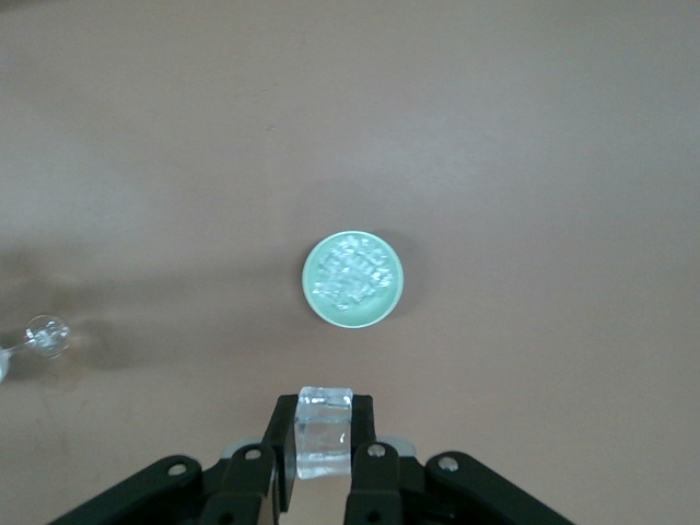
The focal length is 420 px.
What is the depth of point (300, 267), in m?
0.632
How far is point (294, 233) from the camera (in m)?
0.625
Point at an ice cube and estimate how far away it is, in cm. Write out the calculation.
Pixel: (323, 433)
Edge pixels: (321, 475), (324, 387)
Apparent span = √((324 − 321)² + (475 − 387)²) = 88 px
True span ≈ 3.0 cm
Depth = focal length × true span / apparent span = 420 × 3.0 / 88 = 14.3 cm
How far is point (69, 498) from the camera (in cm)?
69.8
